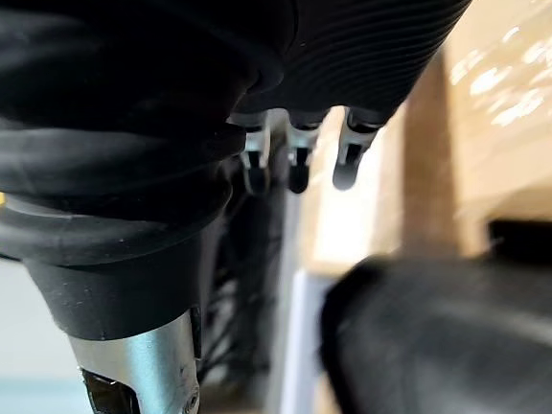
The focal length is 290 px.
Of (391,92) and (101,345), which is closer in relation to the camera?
(101,345)

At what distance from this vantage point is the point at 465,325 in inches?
5.71

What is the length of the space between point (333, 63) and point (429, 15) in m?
0.022

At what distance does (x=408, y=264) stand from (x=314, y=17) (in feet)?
0.547

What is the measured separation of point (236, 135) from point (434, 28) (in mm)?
52

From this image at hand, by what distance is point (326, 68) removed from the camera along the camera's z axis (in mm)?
80

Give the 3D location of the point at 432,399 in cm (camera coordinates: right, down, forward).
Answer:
(7.5, 9.2, 13.9)

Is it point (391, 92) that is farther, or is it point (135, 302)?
point (391, 92)

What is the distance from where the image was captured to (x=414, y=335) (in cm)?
16.1

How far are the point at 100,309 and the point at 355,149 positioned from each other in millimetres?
121

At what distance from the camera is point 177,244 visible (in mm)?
63

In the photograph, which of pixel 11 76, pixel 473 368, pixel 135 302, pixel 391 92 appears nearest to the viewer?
pixel 11 76

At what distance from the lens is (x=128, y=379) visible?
0.242ft

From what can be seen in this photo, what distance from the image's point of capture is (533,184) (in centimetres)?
17.5

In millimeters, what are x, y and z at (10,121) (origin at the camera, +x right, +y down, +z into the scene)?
(-41, -13, 43)

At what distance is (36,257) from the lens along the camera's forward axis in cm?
5.1

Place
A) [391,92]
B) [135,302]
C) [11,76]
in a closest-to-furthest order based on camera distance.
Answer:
[11,76] < [135,302] < [391,92]

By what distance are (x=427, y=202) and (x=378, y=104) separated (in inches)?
5.76

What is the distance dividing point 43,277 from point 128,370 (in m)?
0.033

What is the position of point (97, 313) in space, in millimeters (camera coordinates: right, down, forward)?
(-40, 24, 63)

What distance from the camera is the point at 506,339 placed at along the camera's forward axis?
131mm

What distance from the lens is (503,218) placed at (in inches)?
7.23

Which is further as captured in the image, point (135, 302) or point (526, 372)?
point (526, 372)
